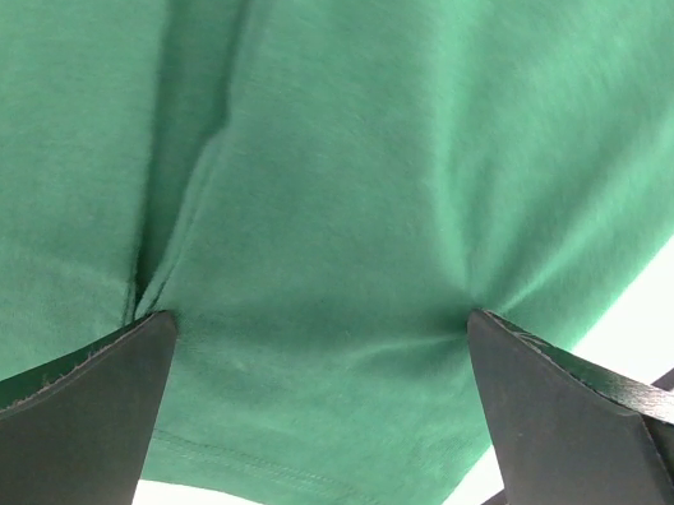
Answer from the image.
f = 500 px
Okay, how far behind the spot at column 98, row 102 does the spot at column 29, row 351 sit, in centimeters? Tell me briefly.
About 2.5cm further away.
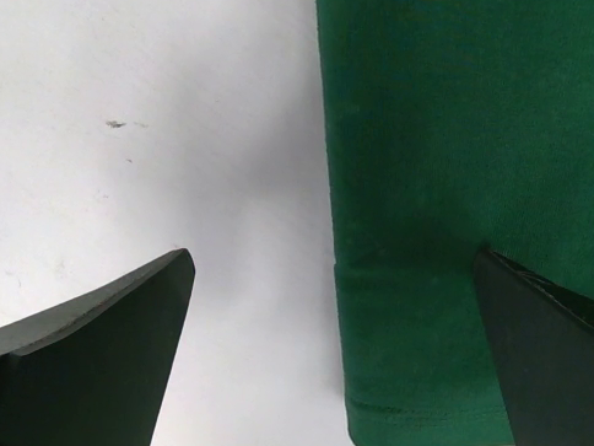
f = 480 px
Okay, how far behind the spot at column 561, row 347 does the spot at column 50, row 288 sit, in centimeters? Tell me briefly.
About 14.2cm further away.
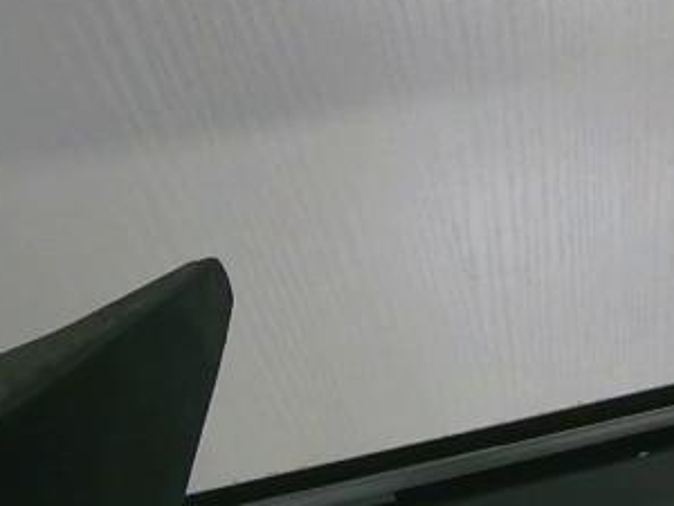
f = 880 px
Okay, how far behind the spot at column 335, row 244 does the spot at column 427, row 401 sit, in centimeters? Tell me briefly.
About 5.0cm further away.
